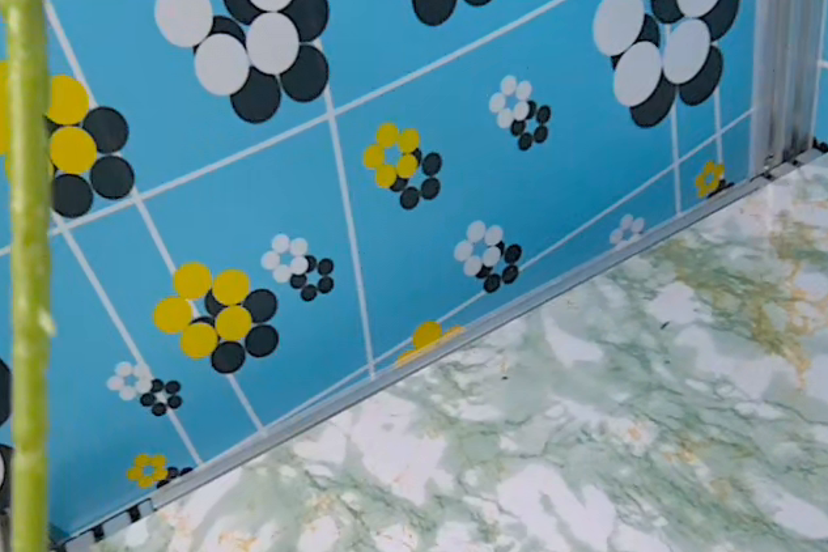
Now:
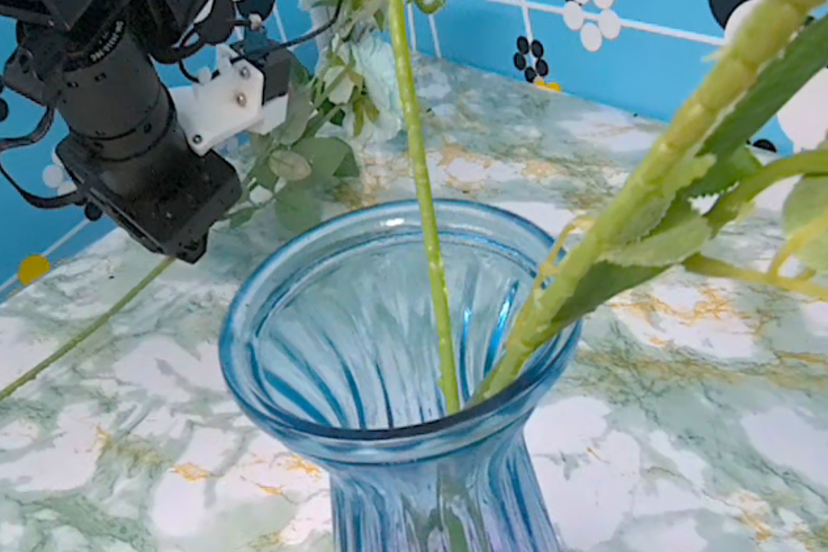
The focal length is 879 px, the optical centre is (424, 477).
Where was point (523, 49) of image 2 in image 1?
out of view
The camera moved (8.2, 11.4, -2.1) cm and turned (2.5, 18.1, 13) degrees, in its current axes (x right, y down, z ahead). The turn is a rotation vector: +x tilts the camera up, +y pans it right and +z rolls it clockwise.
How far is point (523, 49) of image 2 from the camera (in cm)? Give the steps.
Match in image 1: out of view, so can't triangulate
Depth ≈ 75.2 cm
